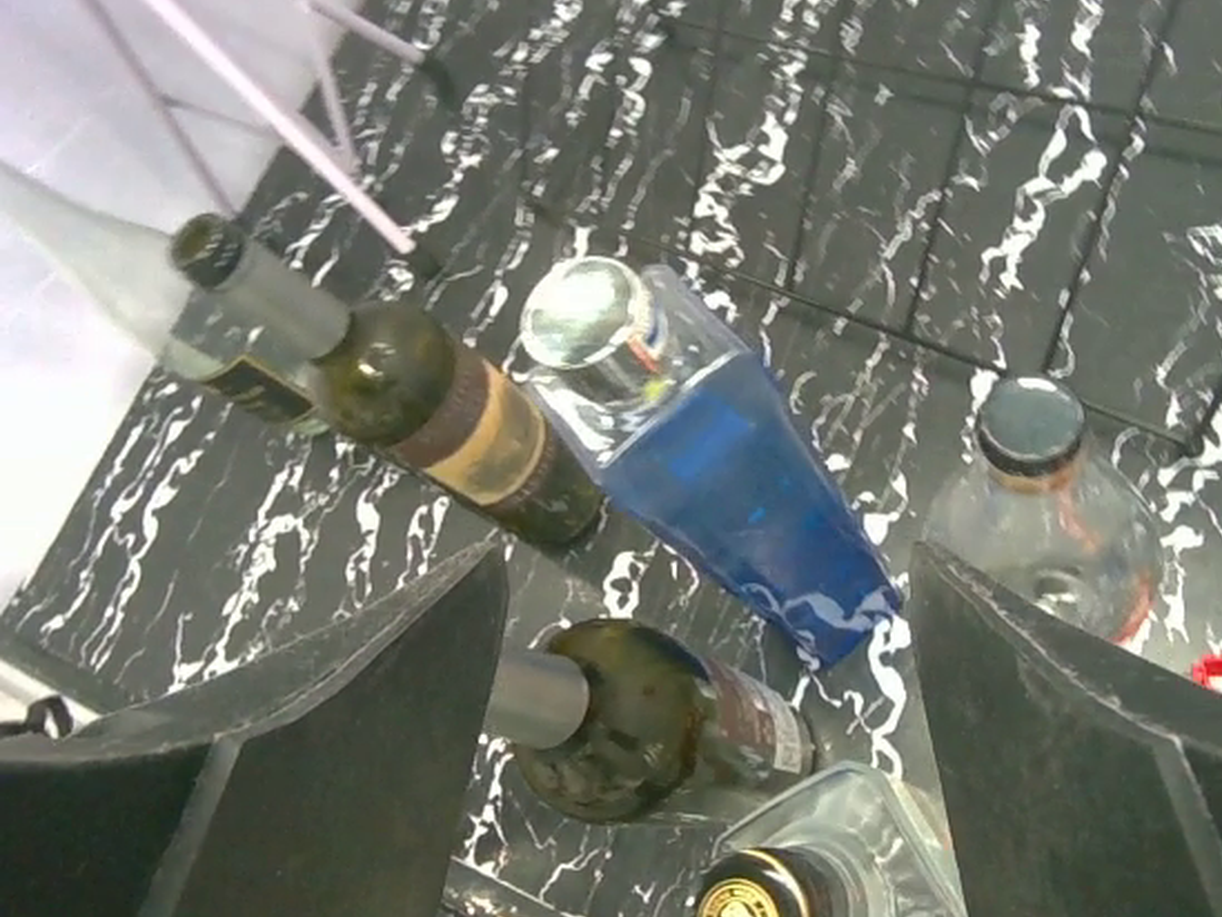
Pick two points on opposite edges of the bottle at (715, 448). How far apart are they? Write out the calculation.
Real size: about 5.7 cm
Edges: (632, 515), (780, 397)
Size in pixels = sqrt((780 - 632)^2 + (515 - 397)^2) = 189 px
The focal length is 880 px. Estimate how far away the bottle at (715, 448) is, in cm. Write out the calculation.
Distance from the camera = focal length * real size / size in pixels = 880 * 5.7 / 189 = 26.5 cm
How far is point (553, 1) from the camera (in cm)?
80.1
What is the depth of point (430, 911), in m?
0.110
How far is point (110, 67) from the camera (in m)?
0.756
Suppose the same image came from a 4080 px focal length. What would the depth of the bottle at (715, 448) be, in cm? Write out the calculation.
Distance from the camera = focal length * real size / size in pixels = 4080 * 5.7 / 189 = 123.0 cm
